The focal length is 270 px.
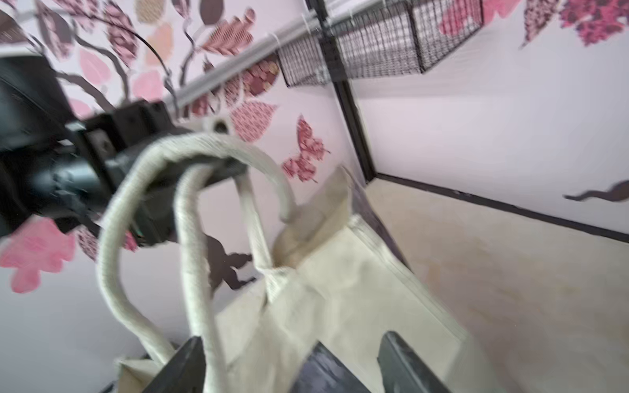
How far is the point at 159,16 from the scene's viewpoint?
0.493 meters

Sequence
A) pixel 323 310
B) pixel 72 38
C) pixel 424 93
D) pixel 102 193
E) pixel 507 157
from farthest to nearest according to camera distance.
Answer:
pixel 424 93 → pixel 507 157 → pixel 72 38 → pixel 323 310 → pixel 102 193

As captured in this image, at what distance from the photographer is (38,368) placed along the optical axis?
0.505 metres

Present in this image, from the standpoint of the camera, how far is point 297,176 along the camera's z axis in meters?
0.752

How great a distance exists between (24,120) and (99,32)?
0.389 metres

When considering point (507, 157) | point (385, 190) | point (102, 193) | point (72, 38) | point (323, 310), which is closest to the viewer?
point (102, 193)

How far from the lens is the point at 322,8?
2.107 feet

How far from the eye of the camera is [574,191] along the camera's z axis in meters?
0.497

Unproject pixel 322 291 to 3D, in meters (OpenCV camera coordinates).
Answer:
(0.006, 0.074, 0.224)

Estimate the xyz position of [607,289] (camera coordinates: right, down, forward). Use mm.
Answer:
(394, 119, 399)

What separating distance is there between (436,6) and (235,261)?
0.673m

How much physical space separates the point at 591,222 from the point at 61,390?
1078 millimetres

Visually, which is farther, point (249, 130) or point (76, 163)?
point (249, 130)

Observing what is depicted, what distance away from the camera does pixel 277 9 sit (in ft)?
2.020

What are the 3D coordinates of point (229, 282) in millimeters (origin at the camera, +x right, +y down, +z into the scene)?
(-234, 219, 707)

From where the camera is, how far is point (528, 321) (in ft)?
1.316

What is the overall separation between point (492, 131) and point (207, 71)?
57.7 centimetres

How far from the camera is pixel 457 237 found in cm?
55.3

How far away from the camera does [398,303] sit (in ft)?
0.751

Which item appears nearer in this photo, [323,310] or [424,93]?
[323,310]

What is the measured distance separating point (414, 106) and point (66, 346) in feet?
3.001

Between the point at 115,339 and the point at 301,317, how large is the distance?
0.616 meters

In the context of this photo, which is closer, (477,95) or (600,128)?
(600,128)
